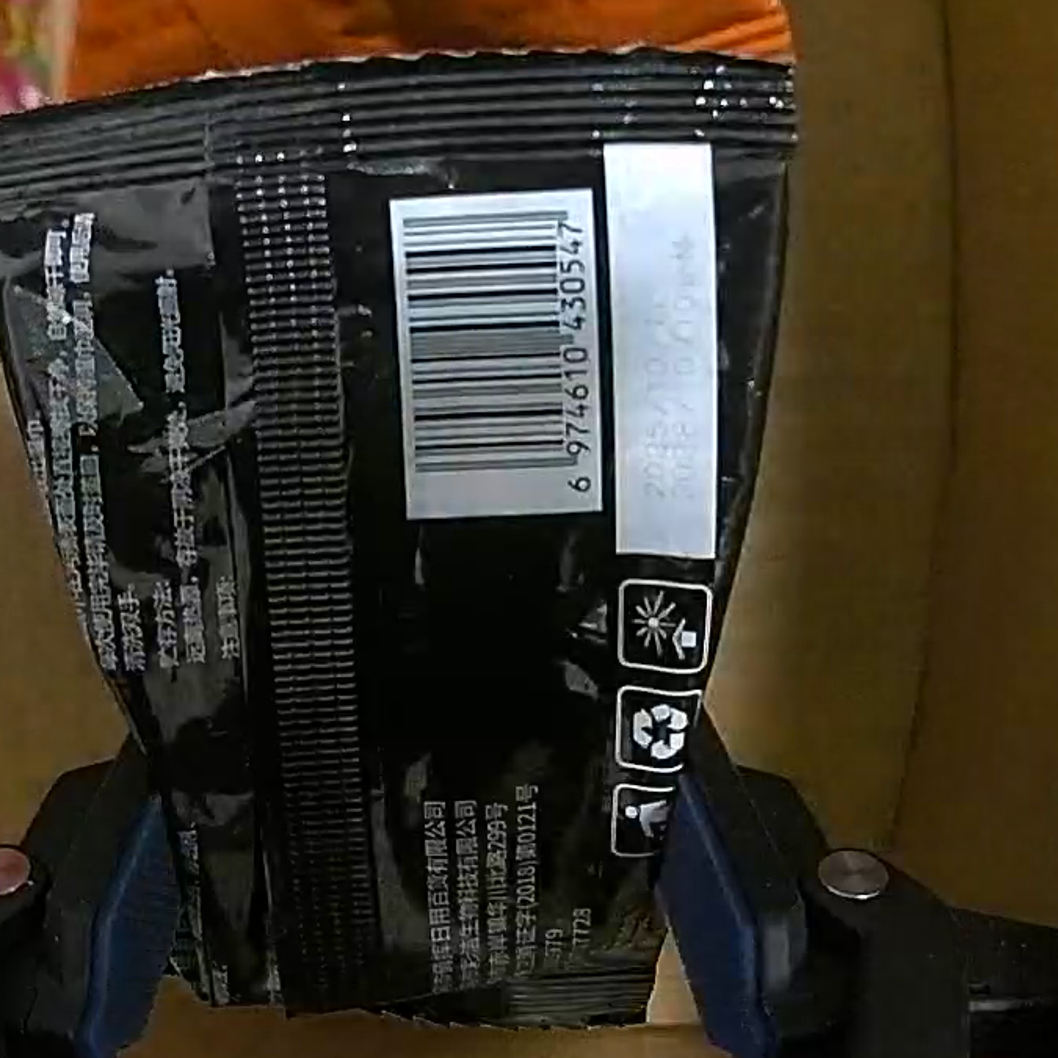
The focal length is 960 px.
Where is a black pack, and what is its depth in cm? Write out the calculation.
Pixel: (389, 367)
Opposite edges: (55, 536), (740, 536)
Size in the image = 740 - 55 = 685 px
True size ≈ 6.4 cm
Distance from the camera = focal length · true size / size in the image = 960 · 6.4 / 685 = 9.0 cm
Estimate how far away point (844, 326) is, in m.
0.127
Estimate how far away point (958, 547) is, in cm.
12.8
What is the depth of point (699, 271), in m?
0.079
